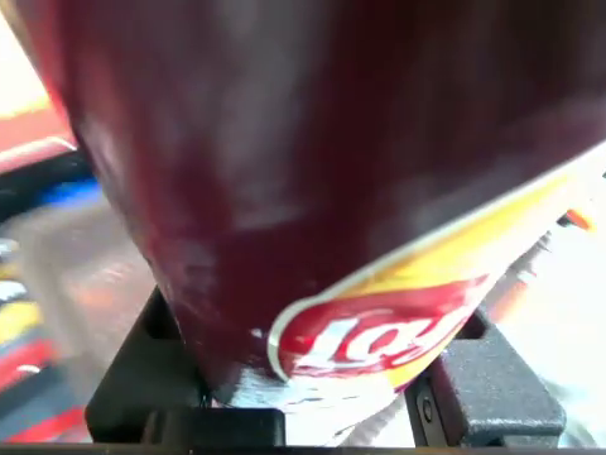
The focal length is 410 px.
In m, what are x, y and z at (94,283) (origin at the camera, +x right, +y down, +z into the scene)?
(-0.225, 0.061, 0.433)

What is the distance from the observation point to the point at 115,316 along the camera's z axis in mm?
419

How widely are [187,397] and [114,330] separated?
385 millimetres

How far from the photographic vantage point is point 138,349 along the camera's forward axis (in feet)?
0.267

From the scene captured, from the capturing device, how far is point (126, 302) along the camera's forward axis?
43.3 centimetres

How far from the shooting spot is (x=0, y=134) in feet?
1.206

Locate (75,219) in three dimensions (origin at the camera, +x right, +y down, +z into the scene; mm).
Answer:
(-230, -8, 404)

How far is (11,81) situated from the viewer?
0.354 meters

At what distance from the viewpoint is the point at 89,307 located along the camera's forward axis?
41.6 cm

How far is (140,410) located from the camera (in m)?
0.071

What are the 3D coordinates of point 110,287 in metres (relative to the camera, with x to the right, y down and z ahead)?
(-0.209, 0.065, 0.437)

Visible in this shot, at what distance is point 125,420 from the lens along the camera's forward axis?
2.74 inches

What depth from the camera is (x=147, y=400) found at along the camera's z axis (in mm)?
73

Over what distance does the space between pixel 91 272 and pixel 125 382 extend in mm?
409
